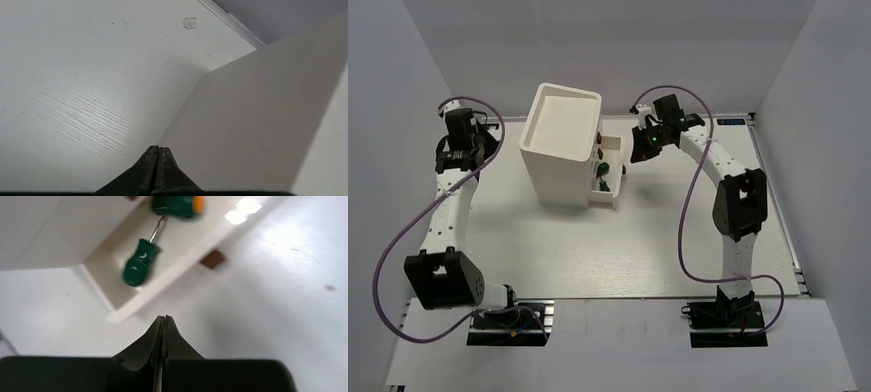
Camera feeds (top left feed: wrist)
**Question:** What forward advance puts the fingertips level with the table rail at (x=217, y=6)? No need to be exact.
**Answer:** 41 cm

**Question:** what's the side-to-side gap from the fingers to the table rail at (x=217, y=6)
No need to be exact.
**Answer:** right 10 cm

